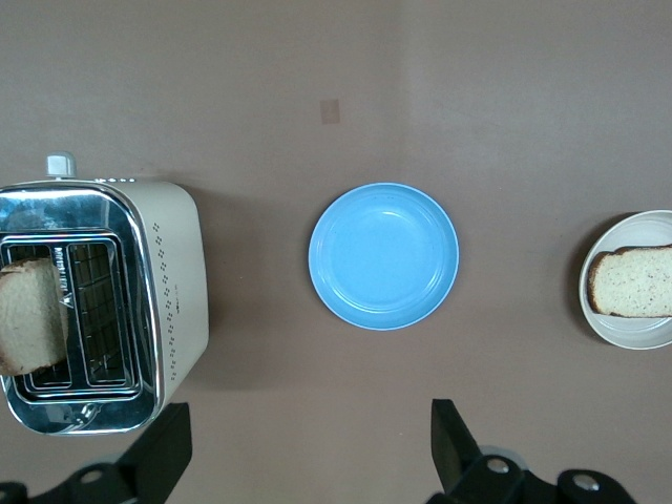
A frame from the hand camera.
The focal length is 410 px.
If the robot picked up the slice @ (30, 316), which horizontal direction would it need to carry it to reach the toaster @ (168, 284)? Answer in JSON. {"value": "right"}
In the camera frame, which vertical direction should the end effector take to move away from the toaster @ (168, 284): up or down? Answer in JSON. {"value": "down"}
